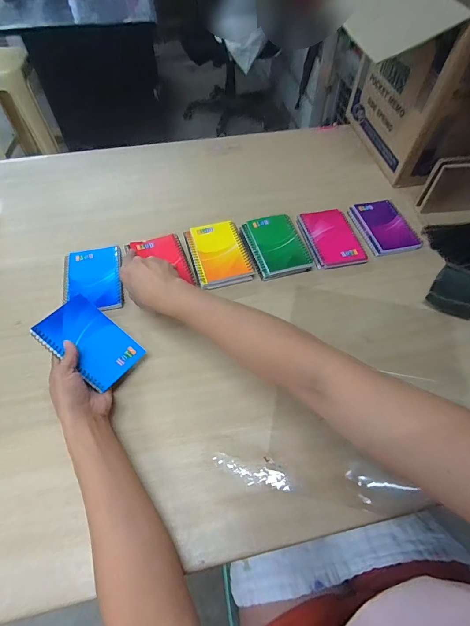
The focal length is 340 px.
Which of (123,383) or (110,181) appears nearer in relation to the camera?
(123,383)

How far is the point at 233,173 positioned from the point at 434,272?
48.7 centimetres

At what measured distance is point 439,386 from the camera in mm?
472

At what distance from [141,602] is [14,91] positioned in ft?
7.850

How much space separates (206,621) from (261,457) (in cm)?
94.3

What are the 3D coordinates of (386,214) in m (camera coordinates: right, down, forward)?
(0.303, -0.197, 0.669)

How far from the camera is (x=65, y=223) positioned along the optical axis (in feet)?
2.292

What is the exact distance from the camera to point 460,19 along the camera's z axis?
1.640ft

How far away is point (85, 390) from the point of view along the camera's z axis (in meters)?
0.413

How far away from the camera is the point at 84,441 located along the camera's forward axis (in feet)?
1.247

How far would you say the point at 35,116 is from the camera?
192.7 centimetres

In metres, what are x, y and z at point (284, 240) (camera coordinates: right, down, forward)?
(0.092, -0.135, 0.621)

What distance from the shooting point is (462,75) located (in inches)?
21.13

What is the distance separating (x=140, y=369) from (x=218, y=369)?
112mm

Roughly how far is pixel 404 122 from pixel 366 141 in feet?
0.483

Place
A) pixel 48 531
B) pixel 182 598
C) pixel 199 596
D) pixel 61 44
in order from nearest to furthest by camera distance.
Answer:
1. pixel 182 598
2. pixel 48 531
3. pixel 199 596
4. pixel 61 44

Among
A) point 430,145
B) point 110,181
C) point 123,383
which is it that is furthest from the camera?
point 110,181

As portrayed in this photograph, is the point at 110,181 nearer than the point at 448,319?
No

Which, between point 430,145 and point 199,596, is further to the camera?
point 199,596

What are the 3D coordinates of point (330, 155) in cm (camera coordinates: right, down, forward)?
(23.2, -38.1, 81.0)

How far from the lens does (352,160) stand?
0.798 m

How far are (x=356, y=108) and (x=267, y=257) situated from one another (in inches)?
21.40

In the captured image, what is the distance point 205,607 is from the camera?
101.7 centimetres
